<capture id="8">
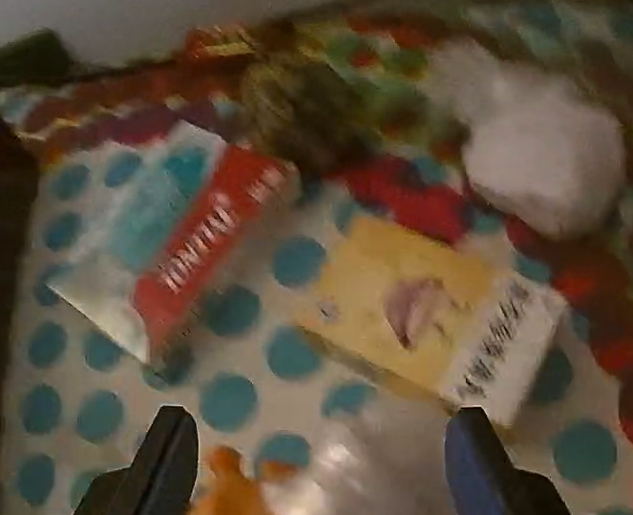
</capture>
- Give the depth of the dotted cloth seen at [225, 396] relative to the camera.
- Approximately 22.3 centimetres
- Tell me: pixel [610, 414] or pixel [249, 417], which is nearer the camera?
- Pixel [610, 414]
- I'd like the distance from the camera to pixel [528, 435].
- Approximately 19.2 centimetres
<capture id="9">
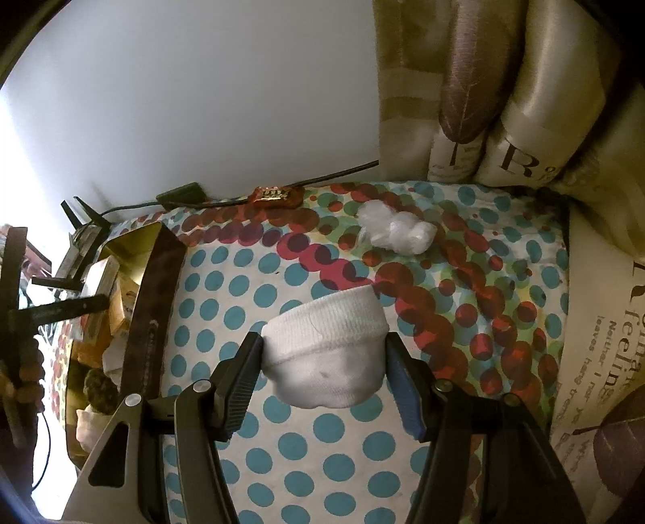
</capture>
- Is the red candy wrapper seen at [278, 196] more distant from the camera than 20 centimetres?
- Yes
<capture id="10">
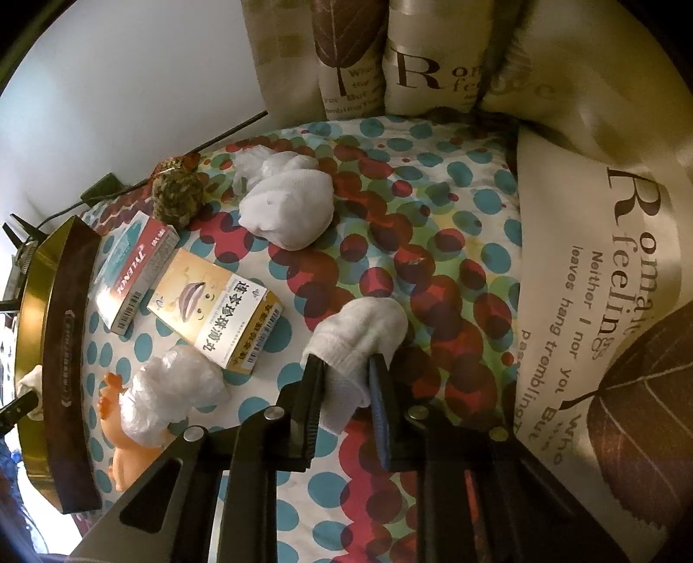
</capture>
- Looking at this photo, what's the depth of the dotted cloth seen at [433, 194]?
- Approximately 18.7 centimetres
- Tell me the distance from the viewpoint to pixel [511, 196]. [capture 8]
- Approximately 20.9 centimetres
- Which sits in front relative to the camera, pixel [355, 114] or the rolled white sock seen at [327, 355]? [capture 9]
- The rolled white sock seen at [327, 355]
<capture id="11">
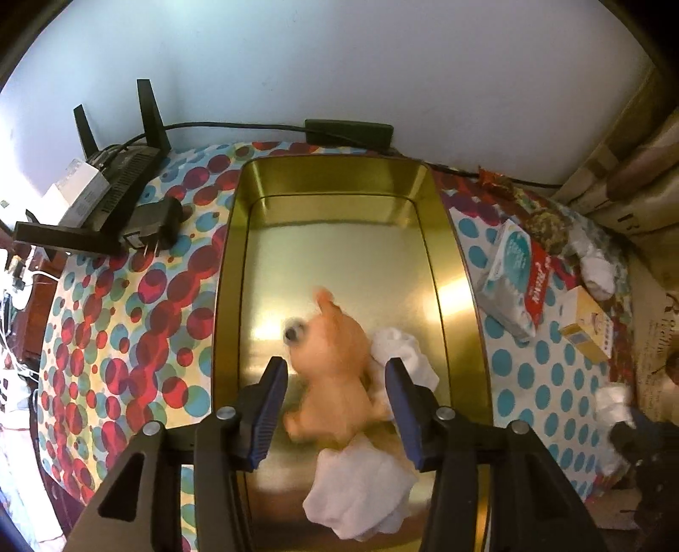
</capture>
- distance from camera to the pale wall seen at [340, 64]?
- Approximately 18.5 centimetres
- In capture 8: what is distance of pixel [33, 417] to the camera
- Approximately 23.5 centimetres
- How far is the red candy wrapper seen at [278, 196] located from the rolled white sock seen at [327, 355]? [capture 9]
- Approximately 22.1 centimetres
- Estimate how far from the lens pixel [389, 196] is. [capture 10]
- Approximately 18.9 centimetres
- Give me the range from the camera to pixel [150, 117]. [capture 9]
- Approximately 21.3 centimetres
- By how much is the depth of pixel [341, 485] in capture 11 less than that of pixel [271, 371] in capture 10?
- 5.9 centimetres
